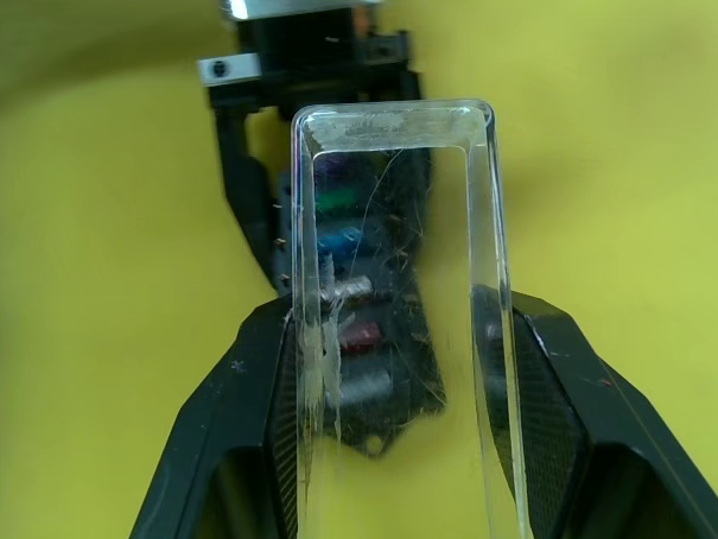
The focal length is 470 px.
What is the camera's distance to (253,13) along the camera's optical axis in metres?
0.127

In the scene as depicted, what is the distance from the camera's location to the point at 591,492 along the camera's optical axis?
62 millimetres

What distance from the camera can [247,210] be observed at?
17.7cm

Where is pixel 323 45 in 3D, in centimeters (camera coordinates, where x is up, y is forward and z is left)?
(7.6, 15.6, 1.2)

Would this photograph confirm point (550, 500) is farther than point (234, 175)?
No

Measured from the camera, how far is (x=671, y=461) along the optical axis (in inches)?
2.31

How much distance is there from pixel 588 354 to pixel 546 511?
2.4cm

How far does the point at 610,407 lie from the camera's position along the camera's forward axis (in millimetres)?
63

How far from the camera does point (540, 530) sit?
0.072m

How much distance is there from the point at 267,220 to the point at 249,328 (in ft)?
0.341

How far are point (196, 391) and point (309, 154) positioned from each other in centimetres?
6.1

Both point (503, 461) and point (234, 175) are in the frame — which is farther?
point (234, 175)

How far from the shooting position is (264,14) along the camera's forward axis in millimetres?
129

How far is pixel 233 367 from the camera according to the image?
0.070 m

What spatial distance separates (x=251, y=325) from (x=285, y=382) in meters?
0.013

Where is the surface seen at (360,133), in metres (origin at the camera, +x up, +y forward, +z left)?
(0.030, 0.103, 0.000)

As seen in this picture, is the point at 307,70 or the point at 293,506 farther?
the point at 307,70
